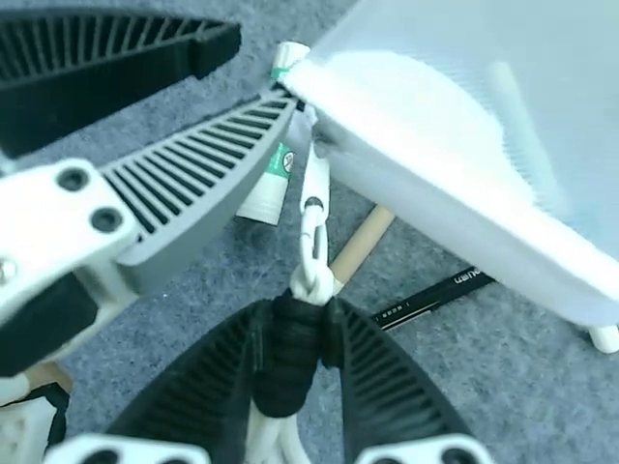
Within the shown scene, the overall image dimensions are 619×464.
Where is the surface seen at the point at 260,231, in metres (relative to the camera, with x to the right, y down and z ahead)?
(-0.029, 0.000, 0.210)

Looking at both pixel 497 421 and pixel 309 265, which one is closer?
pixel 309 265

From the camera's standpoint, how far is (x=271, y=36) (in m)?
0.21

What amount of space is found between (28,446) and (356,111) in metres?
0.20

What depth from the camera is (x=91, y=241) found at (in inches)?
2.94

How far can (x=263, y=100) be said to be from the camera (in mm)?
110

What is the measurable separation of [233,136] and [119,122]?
140mm

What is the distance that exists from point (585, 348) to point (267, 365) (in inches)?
6.48

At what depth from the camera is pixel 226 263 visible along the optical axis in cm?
20.9

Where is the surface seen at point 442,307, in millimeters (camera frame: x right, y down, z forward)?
(58, 36, 207)

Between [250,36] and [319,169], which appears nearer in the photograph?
[319,169]

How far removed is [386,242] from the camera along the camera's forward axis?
0.21m

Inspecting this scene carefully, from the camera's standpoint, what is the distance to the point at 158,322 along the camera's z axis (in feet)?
0.68

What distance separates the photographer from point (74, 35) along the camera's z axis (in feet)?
0.33

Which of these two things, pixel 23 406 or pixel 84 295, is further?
pixel 23 406

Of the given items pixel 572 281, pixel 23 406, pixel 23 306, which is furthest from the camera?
pixel 23 406

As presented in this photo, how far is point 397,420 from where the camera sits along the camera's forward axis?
0.273 ft

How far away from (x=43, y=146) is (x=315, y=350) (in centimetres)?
8.4

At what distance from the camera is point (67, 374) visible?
0.680ft

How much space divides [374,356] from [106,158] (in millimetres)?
173

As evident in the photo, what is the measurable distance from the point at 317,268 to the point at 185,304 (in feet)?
0.38

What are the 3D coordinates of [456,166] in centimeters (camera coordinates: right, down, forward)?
(3.3, -1.6, 10.5)

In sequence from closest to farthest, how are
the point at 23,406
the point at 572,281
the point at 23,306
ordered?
the point at 23,306, the point at 572,281, the point at 23,406
